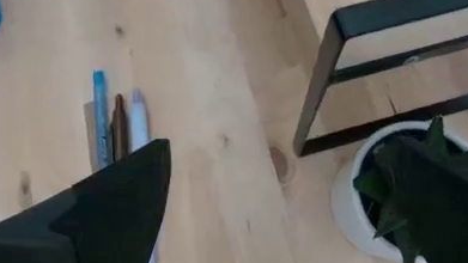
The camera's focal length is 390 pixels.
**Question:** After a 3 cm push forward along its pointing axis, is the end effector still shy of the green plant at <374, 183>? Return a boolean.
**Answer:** True

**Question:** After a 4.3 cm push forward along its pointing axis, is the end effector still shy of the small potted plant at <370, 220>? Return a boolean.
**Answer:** True

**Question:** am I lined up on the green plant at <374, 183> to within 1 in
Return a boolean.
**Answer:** False

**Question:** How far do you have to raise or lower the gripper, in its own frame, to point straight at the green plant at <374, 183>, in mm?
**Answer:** Shift 62 mm down.

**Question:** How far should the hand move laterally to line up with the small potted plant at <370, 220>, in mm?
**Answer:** Roughly 54 mm to the right.

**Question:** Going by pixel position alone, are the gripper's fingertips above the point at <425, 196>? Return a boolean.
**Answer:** True.

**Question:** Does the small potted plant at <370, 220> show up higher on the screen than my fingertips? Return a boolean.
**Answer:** False.

